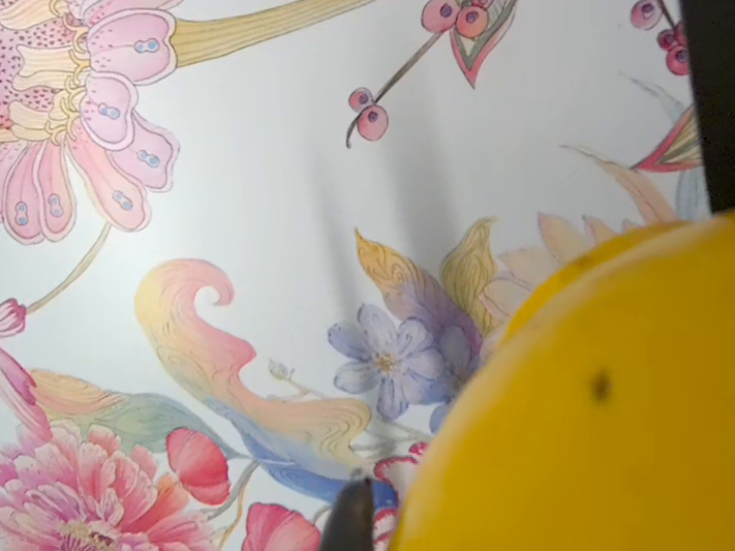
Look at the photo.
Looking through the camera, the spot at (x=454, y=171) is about 0.267 m away.
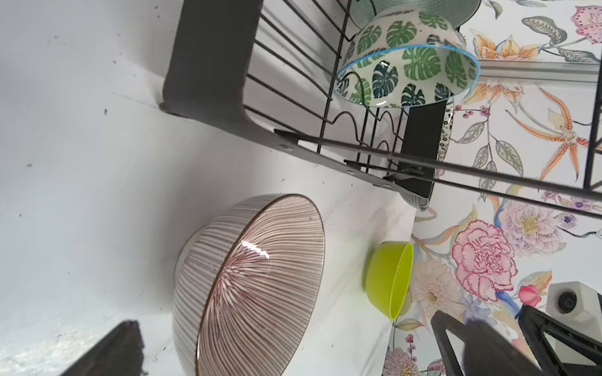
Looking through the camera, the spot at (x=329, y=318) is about 0.448 m away.
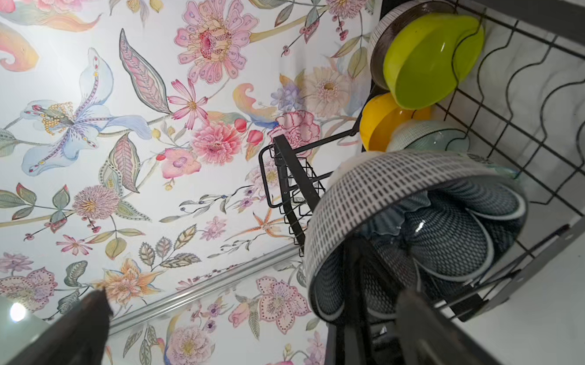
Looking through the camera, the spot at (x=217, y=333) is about 0.922 m away.
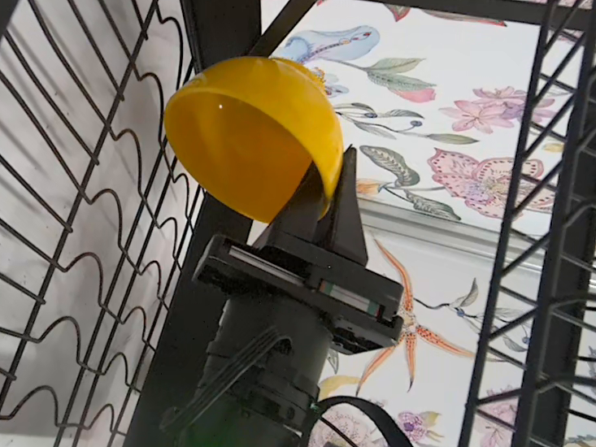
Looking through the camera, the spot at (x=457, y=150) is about 0.740 m away.
